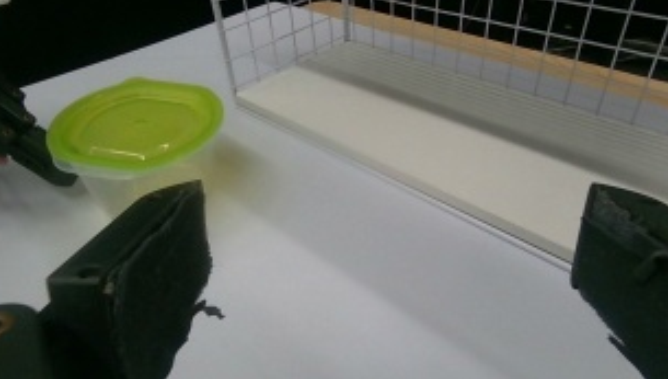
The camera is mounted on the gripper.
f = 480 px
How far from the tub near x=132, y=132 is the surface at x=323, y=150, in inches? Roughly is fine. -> I'd say 5 inches.
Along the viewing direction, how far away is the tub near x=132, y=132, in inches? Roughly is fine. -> That's 12 inches.
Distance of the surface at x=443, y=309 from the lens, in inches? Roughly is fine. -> It's 10 inches away.
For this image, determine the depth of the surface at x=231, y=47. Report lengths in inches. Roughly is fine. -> It's about 22 inches away.
